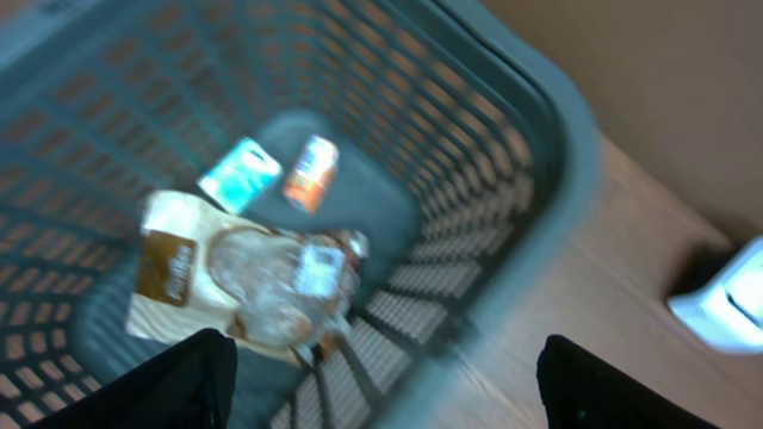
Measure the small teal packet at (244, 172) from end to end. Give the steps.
Real span ~ 7.4 cm
Edge pixels: (215, 201), (265, 153)
Span in pixels = sqrt((265 - 215)**2 + (201 - 153)**2) = 69 px
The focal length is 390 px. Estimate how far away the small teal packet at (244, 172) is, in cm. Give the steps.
Distance = focal length * real span / span in pixels = 390 * 7.4 / 69 = 41.8 cm
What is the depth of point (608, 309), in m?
0.51
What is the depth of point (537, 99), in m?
0.24
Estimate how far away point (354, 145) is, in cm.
46.2
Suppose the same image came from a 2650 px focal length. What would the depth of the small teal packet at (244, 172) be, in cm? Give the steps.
Distance = focal length * real span / span in pixels = 2650 * 7.4 / 69 = 284.2 cm
